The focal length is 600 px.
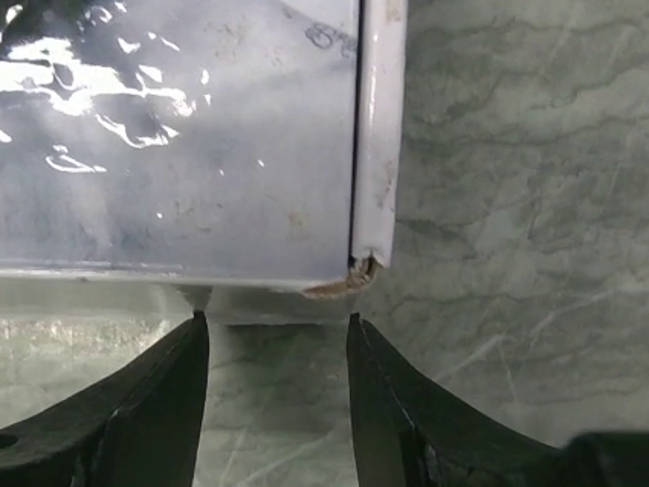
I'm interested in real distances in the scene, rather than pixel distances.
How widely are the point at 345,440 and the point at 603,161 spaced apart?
10.1cm

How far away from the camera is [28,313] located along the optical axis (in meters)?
0.158

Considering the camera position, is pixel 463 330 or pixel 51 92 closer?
pixel 51 92

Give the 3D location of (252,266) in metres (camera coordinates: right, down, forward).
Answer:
(-0.012, 0.004, 0.102)

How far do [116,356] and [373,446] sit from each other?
92 mm

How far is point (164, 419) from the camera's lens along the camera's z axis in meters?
0.102

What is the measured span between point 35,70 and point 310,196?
0.049 metres

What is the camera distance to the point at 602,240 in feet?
0.525

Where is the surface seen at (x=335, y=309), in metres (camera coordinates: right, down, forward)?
(0.003, 0.017, 0.152)

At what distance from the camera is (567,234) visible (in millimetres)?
160

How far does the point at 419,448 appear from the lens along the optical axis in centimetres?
7.2

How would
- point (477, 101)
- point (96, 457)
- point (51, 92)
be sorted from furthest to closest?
1. point (477, 101)
2. point (51, 92)
3. point (96, 457)

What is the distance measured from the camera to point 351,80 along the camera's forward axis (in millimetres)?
102

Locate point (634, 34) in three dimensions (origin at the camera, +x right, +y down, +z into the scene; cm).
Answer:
(7.7, -5.2, 15.3)

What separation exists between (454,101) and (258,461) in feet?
0.364

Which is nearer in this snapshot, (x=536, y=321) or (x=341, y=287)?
(x=341, y=287)

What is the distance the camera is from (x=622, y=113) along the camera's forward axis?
15.5 centimetres

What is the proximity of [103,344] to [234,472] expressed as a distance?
5.2 cm

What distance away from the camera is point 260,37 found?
0.329ft

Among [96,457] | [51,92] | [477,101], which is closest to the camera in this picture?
[96,457]

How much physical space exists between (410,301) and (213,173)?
0.258 ft

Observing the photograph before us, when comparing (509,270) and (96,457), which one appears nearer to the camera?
(96,457)

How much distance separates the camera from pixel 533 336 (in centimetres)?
16.4
